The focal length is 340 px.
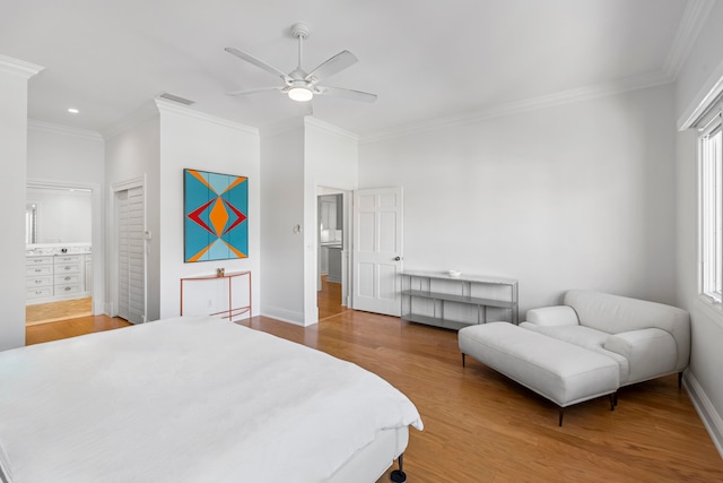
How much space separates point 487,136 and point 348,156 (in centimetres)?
216

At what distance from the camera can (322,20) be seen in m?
2.55

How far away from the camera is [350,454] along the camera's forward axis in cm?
139

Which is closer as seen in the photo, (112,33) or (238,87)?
(112,33)

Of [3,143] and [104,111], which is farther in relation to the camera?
[104,111]

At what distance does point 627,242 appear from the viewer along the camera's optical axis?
3629mm

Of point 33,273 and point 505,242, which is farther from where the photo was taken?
point 33,273

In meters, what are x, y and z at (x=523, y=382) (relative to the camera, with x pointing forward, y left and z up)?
(2.62, -1.26, -1.09)

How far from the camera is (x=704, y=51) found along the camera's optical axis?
95.3 inches

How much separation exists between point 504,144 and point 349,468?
414 cm

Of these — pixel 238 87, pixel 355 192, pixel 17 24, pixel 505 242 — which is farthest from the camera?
pixel 355 192

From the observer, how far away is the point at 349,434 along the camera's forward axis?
142 cm

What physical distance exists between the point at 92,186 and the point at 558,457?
21.5 ft

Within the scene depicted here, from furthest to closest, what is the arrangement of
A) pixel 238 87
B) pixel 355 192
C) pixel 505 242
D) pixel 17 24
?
1. pixel 355 192
2. pixel 505 242
3. pixel 238 87
4. pixel 17 24

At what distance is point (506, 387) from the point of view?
292cm

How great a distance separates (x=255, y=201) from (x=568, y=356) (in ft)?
14.7

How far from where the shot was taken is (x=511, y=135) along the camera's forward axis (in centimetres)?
432

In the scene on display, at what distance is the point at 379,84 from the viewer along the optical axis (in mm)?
3670

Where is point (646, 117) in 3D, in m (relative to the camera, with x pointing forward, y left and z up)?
(3.53, -2.97, 1.30)

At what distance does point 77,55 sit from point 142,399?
3278 mm

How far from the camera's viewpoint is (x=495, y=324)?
3.33 meters

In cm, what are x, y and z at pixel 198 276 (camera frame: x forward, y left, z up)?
(459, 221, -47)

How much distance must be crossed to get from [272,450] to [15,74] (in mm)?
4214
